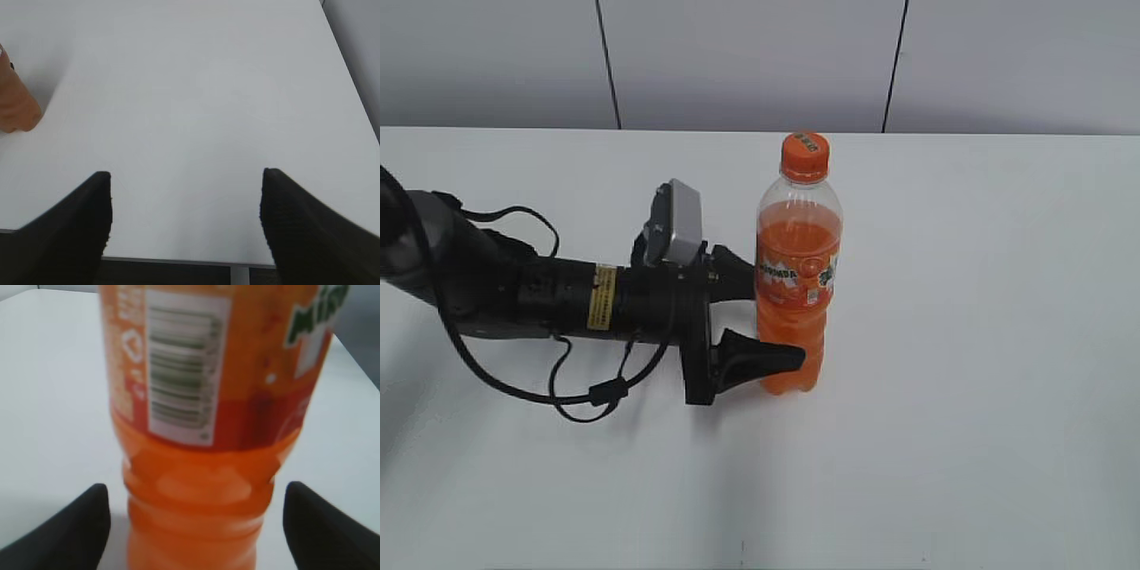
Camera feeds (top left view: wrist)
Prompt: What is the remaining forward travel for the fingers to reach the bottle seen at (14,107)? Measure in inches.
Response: Around 10.9 inches to go.

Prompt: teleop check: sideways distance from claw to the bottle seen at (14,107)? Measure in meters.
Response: 0.227 meters to the left, more or less.

